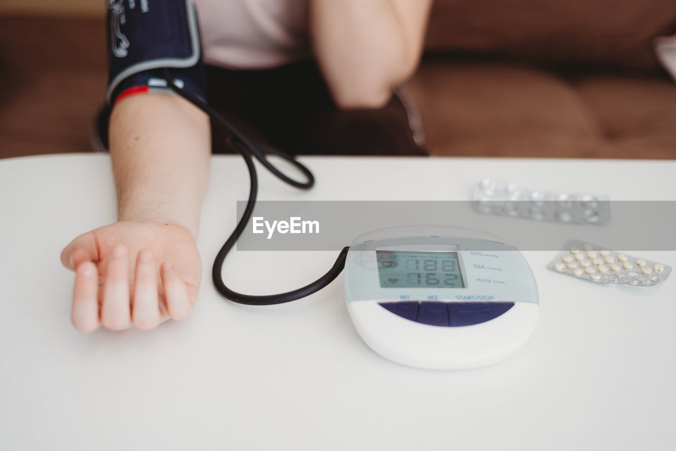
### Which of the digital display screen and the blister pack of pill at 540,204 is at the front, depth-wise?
the digital display screen

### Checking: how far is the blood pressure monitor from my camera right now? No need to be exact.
18 inches

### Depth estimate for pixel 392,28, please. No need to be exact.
30 inches

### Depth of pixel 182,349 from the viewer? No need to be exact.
18 inches

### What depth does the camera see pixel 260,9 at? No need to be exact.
31 inches

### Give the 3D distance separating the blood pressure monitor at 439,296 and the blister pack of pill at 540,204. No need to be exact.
7 inches

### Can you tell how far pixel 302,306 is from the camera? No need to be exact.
19 inches

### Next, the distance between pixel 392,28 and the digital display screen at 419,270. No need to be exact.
15 inches

